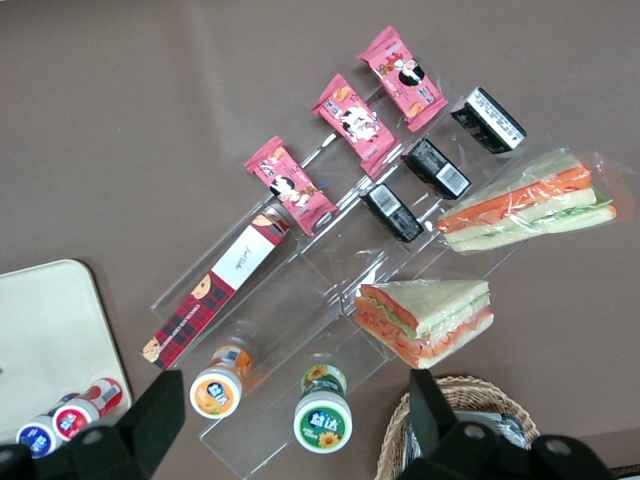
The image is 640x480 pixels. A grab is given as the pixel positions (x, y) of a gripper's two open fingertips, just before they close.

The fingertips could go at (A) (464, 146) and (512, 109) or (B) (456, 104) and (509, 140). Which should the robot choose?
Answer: A

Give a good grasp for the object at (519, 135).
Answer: [[457, 144], [511, 102]]

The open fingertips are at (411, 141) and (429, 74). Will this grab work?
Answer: No

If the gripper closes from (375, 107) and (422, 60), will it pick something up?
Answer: Yes

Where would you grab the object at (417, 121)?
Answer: [[375, 103], [425, 68]]

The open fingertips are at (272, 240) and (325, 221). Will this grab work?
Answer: No

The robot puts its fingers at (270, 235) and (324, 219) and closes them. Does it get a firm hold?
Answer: No

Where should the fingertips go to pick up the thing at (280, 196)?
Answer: [[245, 180], [308, 160]]

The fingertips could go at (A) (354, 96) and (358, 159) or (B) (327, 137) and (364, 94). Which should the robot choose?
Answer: B

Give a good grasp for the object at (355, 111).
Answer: [[336, 145], [375, 109]]

